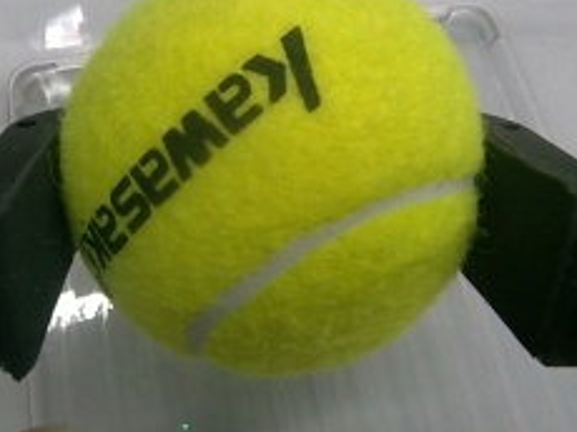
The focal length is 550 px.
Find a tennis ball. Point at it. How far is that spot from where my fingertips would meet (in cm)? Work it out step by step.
Where the fingertips would meet: at (249, 170), depth ≈ 10.8 cm
Tennis ball: at (272, 151), depth ≈ 7.2 cm
Forward = object depth - fingertip depth = 7.2 - 10.8 = -3.6 cm
Right of the fingertips ≈ 0.1 cm
Down from the fingertips ≈ -0.1 cm
Distance = √(forward² + right² + down²) = √((-3.6)² + 0.1² + (-0.1)²) = 3.6 cm
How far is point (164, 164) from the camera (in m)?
0.08
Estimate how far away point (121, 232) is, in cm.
8.3
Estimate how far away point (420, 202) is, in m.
0.08
